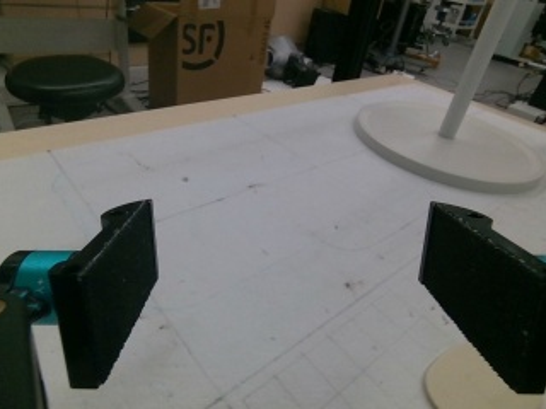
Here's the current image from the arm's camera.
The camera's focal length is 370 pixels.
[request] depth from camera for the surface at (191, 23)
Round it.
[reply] 1.49m
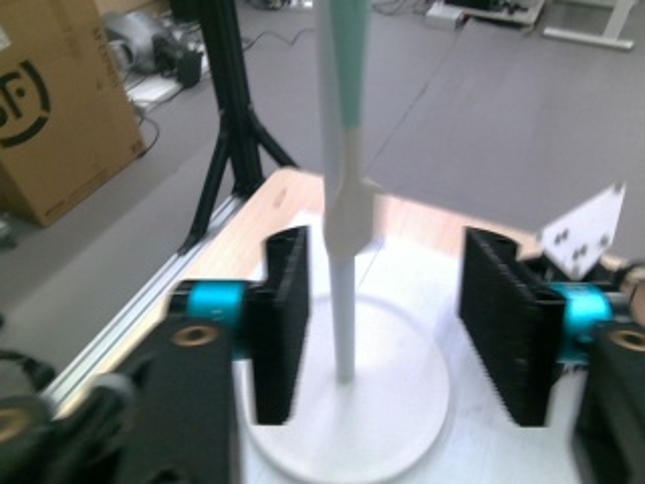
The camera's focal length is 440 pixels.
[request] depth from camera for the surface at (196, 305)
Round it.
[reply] 0.08m
